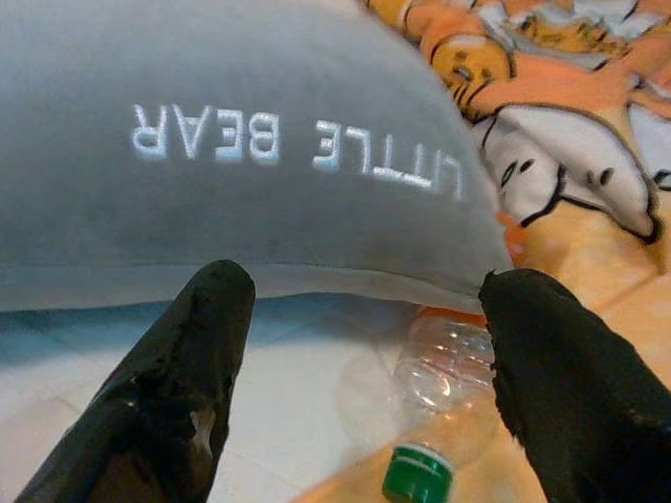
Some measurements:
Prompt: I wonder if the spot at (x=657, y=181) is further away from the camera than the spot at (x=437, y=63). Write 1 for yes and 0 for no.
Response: 0

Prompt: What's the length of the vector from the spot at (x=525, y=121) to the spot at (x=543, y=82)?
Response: Just about 0.058 m.

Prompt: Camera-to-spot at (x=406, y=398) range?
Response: It's 0.245 m away.

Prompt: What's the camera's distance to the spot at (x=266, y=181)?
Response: Roughly 0.186 m.

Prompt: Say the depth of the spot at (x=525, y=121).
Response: That's 0.329 m.

